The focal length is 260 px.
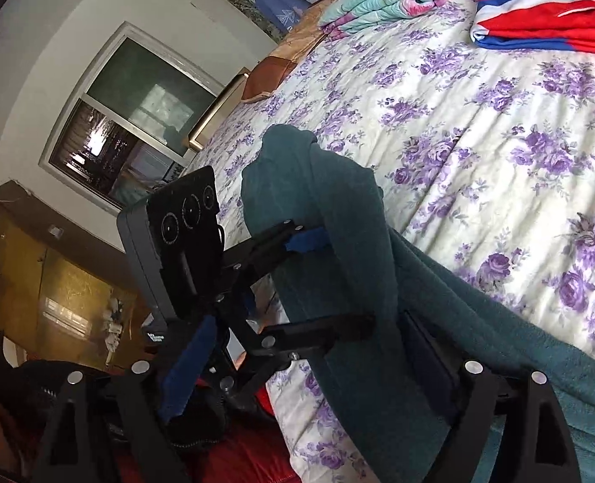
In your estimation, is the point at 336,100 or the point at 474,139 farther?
the point at 336,100

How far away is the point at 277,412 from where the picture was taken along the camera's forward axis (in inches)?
6.49

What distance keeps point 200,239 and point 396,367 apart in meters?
0.144

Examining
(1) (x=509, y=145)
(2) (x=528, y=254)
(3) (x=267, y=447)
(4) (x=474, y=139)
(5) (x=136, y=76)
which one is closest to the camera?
(2) (x=528, y=254)

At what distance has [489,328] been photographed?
86 millimetres

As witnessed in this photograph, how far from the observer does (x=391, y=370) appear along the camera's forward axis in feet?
0.357

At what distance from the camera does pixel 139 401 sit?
5.2 cm

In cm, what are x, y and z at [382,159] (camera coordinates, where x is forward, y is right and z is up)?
(21.4, 7.5, 7.4)

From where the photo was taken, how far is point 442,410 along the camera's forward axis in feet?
0.198

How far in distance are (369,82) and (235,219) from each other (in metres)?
0.257

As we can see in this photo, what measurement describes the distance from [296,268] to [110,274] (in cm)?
169.8

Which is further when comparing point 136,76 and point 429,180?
point 136,76

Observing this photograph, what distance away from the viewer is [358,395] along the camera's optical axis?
0.369 ft

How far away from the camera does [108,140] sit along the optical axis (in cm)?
155.4

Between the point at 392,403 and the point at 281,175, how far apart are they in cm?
24.5

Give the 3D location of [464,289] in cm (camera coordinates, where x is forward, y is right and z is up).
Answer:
(10.5, 8.0, -2.3)

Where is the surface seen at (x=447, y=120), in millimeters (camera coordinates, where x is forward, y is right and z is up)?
(173, 124, 102)

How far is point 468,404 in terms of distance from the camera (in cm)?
4.9

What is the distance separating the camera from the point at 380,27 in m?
0.366

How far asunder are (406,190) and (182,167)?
2001 mm

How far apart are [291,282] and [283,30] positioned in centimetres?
166.7

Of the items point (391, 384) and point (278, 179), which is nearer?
point (391, 384)

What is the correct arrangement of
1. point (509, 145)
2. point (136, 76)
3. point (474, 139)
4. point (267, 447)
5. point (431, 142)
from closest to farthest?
point (509, 145), point (474, 139), point (431, 142), point (267, 447), point (136, 76)
